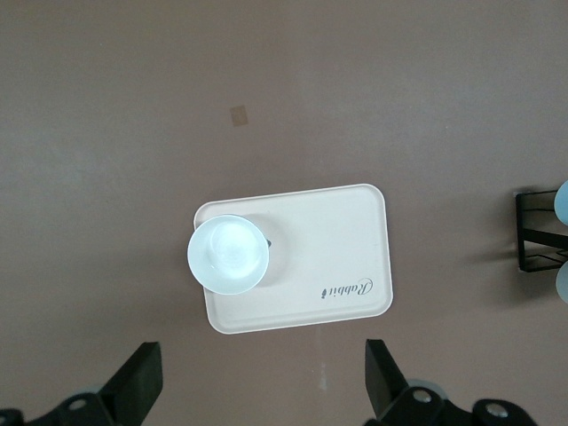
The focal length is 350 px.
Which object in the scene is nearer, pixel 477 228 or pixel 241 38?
pixel 241 38

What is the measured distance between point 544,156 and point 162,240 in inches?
25.02

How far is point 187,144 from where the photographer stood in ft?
1.783

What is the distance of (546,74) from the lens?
0.540 meters

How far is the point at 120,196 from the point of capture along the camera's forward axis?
1.805 ft

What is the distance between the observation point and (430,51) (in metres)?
0.534

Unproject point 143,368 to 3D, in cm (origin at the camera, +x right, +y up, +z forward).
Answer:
(-5.5, -5.8, 13.0)

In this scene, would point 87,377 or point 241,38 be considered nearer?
point 241,38

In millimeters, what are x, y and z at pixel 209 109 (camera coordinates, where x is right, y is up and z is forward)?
(-121, 168, 538)

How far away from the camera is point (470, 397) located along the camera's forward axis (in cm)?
59.3

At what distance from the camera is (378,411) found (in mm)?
123

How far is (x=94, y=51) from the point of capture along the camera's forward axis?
1.730 feet

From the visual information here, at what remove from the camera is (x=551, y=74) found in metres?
0.540

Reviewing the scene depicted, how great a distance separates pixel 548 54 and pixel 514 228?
0.912 feet

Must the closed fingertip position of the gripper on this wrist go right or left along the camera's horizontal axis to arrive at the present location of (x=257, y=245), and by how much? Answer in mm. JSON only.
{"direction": "left", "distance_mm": 35}

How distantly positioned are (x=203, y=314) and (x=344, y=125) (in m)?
0.385

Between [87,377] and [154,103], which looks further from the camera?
[87,377]

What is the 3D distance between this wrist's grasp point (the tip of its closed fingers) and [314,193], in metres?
0.405

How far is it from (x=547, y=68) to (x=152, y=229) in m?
0.679

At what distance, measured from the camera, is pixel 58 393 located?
22.89 inches

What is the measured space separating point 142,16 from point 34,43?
0.564 feet

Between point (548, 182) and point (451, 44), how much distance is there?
275 millimetres

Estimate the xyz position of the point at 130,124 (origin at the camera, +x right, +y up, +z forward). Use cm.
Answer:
(-24.6, 14.5, 53.9)

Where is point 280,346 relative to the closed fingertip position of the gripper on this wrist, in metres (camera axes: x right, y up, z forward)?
(-0.001, -0.157, 0.415)

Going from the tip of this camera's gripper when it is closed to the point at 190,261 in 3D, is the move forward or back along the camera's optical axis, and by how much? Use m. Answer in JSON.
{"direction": "forward", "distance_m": 0.335}
